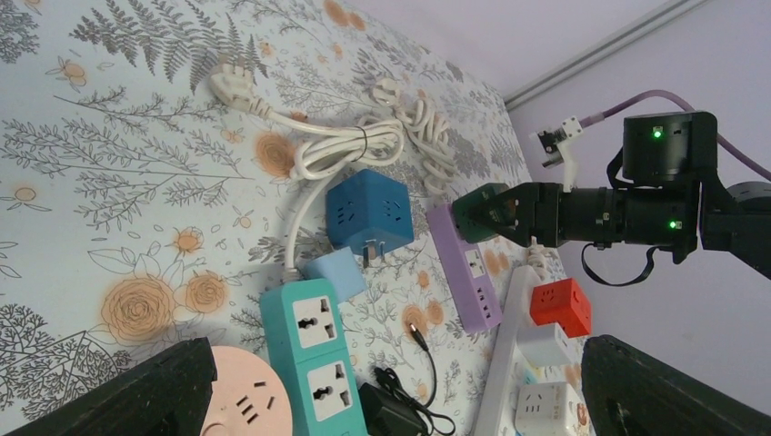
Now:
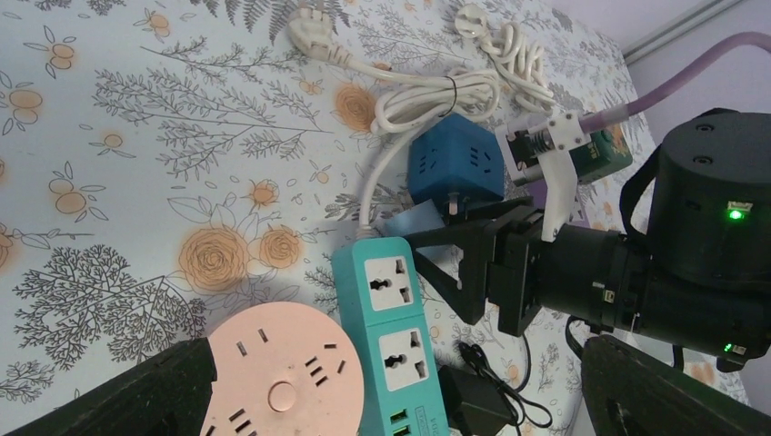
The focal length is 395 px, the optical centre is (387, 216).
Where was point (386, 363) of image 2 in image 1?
[315, 396]
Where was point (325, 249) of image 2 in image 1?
[250, 291]
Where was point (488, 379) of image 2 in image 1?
[401, 398]
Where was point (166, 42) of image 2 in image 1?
[83, 91]
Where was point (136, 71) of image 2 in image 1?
[50, 121]
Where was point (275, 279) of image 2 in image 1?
[202, 323]
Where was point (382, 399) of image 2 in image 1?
[311, 429]
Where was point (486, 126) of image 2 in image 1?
[393, 168]
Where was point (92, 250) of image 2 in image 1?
[2, 310]
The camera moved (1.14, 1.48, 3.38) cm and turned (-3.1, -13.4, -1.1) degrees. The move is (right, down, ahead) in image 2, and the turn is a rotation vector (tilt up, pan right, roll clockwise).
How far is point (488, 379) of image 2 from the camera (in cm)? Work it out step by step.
In image 1: (401, 398)
Lens distortion: small
Without the rotation = (401, 398) rotated by (3.1, 13.4, 1.1) degrees = (491, 380)
Shift in x = 491 - 488 = 3 px, too small to triangulate
Estimated depth ~ 30.3 cm
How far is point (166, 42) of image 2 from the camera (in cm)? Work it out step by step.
In image 1: (83, 91)
Lens distortion: small
Without the rotation = (83, 91) rotated by (3.1, 13.4, 1.1) degrees = (208, 81)
Shift in x = 208 - 166 = 42 px
Pixels from centre = 208 - 387 = -179 px
Depth = (focal length * move right - pixels from centre * move ahead) / shift = (395 * 1.14 - (-179) * 3.38) / 42 = (450.3 - (-605.02)) / 42 = 1055.32 / 42 = 25.1 cm
